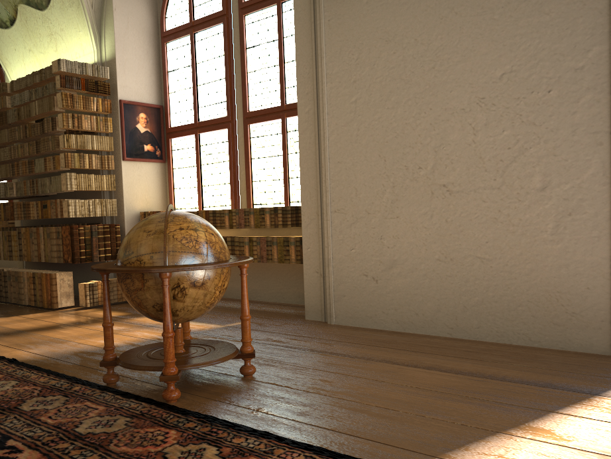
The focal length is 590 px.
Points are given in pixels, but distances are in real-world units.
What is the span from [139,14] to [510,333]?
8.03 meters

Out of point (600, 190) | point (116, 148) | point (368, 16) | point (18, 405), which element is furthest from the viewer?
point (116, 148)

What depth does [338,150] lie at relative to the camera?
22.4 ft

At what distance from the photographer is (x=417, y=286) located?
6.25 metres

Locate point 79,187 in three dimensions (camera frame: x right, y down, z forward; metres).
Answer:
(-3.54, -0.66, 9.18)

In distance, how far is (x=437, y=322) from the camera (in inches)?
241

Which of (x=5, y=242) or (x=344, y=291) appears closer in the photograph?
(x=344, y=291)

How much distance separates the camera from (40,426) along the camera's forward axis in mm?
3696

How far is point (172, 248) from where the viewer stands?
4329mm

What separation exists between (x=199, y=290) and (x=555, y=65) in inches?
145

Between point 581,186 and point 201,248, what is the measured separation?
3.33m

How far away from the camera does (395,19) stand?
6.29 metres

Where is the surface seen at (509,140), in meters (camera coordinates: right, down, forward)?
(1.91, -0.84, 5.58)

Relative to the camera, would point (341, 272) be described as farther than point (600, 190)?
Yes

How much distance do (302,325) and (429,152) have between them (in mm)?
2496

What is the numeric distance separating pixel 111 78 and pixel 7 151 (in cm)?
237

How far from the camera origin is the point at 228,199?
31.0 feet

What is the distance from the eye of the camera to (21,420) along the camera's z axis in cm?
384

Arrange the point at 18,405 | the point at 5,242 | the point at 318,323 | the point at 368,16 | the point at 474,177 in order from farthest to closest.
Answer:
the point at 5,242, the point at 318,323, the point at 368,16, the point at 474,177, the point at 18,405

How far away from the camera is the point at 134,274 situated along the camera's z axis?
171 inches

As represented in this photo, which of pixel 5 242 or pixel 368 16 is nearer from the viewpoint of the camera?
pixel 368 16

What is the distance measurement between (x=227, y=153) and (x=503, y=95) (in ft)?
16.2

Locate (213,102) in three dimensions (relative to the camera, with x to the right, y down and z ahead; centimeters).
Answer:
(-150, -205, 958)
